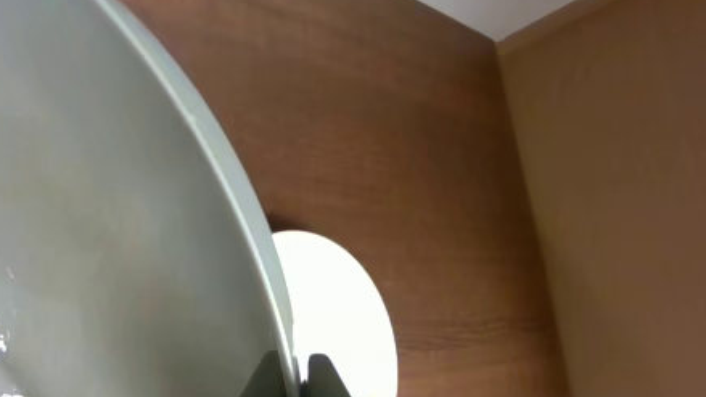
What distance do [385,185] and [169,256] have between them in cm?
42.3

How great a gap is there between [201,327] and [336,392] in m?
0.04

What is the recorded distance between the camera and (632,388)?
627 millimetres

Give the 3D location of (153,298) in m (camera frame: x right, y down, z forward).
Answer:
(-0.045, 0.022, 0.113)

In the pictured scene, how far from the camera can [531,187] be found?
729 mm

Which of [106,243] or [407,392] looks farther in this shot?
[407,392]

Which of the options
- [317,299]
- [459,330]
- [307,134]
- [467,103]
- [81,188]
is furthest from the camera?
[467,103]

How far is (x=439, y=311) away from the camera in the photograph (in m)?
0.53

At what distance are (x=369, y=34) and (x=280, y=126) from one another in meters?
0.20

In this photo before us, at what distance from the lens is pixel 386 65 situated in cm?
58.5

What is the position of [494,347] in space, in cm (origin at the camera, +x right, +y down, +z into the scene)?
(14.8, 15.8, 57.5)

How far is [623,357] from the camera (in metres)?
0.64

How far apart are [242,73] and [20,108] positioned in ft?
1.11

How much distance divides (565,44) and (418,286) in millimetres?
417

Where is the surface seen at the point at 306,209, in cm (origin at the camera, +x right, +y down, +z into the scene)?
(-4.1, 0.9, 44.2)

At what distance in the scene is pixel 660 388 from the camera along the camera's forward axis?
0.61 meters

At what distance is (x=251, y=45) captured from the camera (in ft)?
1.48

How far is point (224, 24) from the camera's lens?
435mm

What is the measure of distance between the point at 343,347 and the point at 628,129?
45.6cm

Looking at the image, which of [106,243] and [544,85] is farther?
[544,85]

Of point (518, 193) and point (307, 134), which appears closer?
point (307, 134)

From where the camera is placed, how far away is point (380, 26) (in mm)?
600

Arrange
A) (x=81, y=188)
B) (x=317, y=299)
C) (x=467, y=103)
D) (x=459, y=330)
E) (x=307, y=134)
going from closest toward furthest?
(x=81, y=188), (x=317, y=299), (x=307, y=134), (x=459, y=330), (x=467, y=103)
